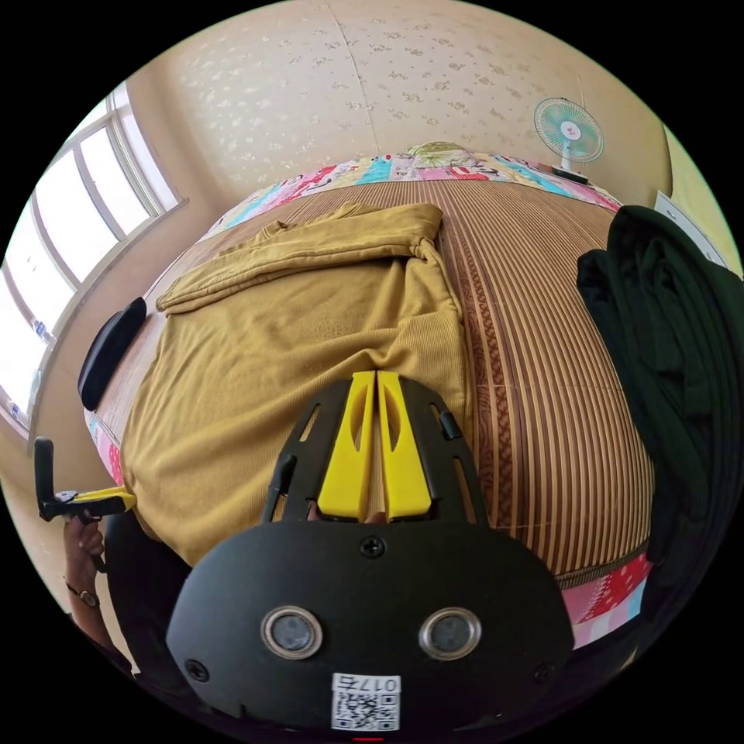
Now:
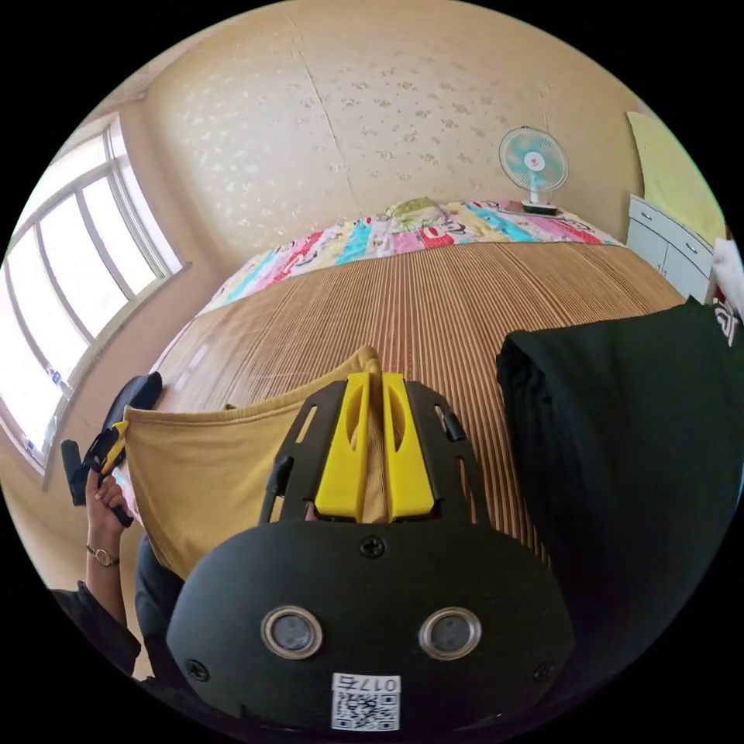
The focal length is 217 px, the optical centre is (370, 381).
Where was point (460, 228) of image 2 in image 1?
[492, 171]
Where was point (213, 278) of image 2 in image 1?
[210, 213]
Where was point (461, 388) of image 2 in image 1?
[533, 288]
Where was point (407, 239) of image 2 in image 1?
[434, 173]
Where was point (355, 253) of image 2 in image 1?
[376, 178]
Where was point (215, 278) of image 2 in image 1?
[212, 213]
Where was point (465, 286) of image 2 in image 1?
[510, 209]
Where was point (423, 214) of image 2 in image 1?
[451, 154]
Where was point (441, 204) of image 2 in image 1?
[469, 151]
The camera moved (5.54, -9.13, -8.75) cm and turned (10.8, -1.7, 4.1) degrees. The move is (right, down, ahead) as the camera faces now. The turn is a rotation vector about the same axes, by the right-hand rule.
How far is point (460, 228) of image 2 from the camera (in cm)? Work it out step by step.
Match in image 1: (492, 171)
Lens distortion: too large to triangulate
Depth by eye ≈ 74.4 cm
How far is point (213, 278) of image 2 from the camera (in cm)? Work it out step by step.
Match in image 1: (210, 213)
Lens distortion: too large to triangulate
Depth by eye ≈ 149.8 cm
